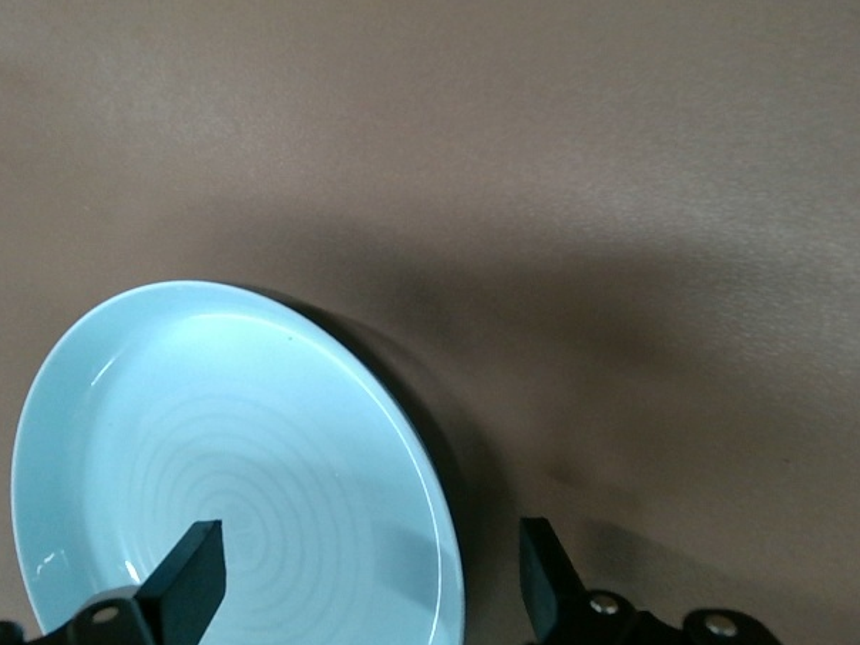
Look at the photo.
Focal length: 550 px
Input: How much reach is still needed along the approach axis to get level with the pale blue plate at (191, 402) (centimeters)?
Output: 4.0
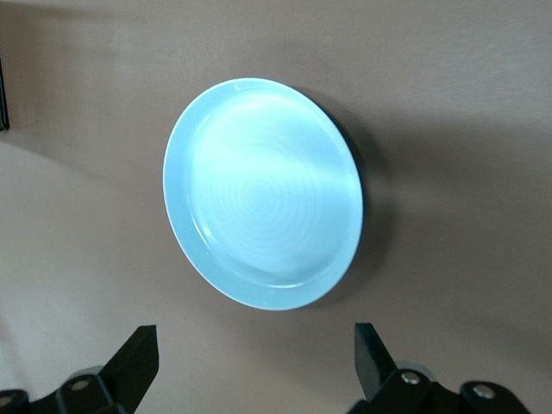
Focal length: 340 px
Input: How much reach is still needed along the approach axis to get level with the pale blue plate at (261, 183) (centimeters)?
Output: 11.8
